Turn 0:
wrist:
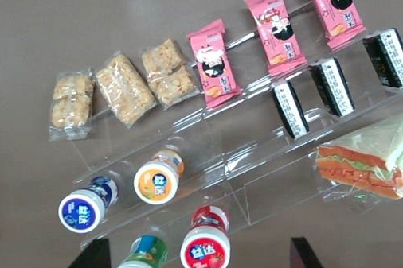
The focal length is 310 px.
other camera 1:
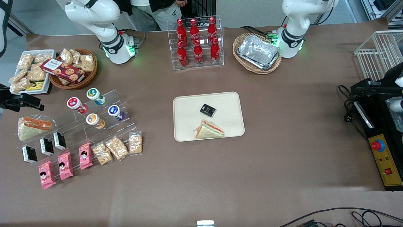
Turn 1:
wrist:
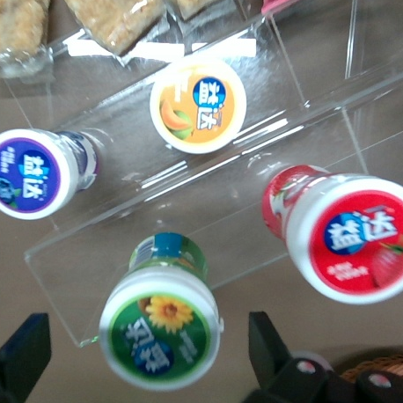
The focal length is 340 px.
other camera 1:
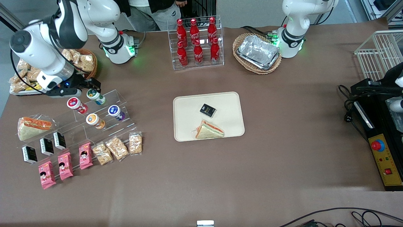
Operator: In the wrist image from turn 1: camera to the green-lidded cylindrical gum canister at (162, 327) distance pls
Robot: 5.8 inches
